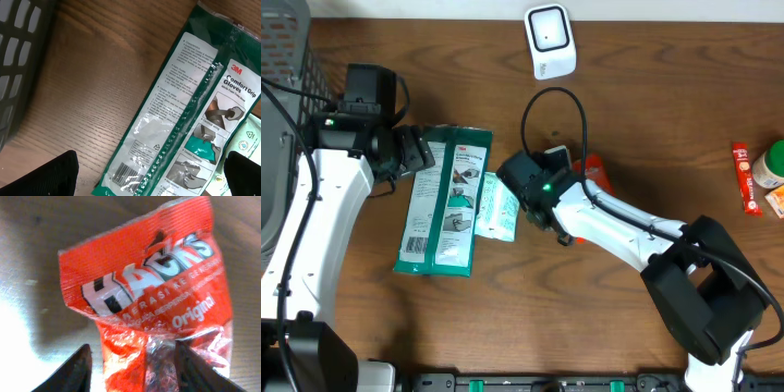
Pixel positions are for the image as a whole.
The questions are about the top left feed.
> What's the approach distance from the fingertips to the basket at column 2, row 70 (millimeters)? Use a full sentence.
In the gripper's forward direction, the gap from the tips to the basket at column 2, row 70 measures 89 mm.
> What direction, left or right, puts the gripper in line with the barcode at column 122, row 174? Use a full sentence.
To center on the barcode at column 122, row 174, the arm must translate left.
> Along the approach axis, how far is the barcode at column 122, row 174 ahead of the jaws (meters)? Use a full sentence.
Only counting the approach direction, the barcode at column 122, row 174 is forward of the fingertip plane by 0.100 m.
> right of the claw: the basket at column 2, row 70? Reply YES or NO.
NO.
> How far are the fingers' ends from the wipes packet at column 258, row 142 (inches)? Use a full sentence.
From the end effector fingertips to the wipes packet at column 258, row 142 it is 8.0 in.
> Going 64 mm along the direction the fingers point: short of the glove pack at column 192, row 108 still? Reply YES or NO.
YES.
